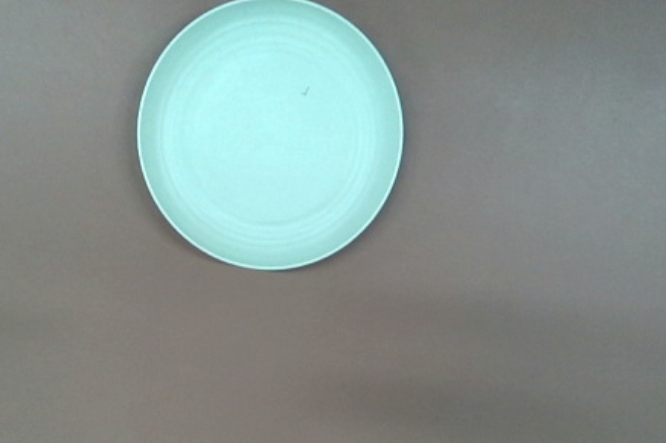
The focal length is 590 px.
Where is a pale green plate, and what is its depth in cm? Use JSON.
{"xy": [272, 113], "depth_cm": 51.7}
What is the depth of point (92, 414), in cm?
59.6
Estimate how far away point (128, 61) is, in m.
0.509
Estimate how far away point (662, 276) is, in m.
0.557
